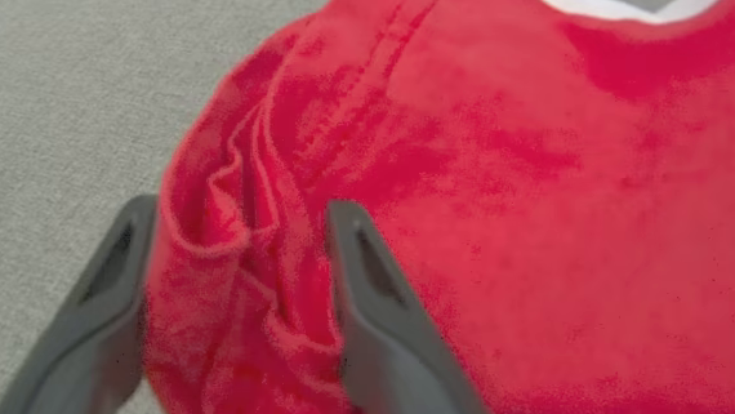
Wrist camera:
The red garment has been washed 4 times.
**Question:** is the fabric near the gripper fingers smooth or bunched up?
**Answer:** It's bunched up into folds between the fingers.

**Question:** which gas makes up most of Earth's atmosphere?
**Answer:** Nitrogen

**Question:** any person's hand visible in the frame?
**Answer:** No, none visible.

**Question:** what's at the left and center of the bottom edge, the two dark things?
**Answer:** Gripper fingers

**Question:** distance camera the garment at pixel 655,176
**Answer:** 13.4 centimeters

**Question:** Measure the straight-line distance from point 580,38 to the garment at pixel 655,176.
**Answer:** 4.2 centimeters

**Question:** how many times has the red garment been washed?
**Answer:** It has been washed 4 times.

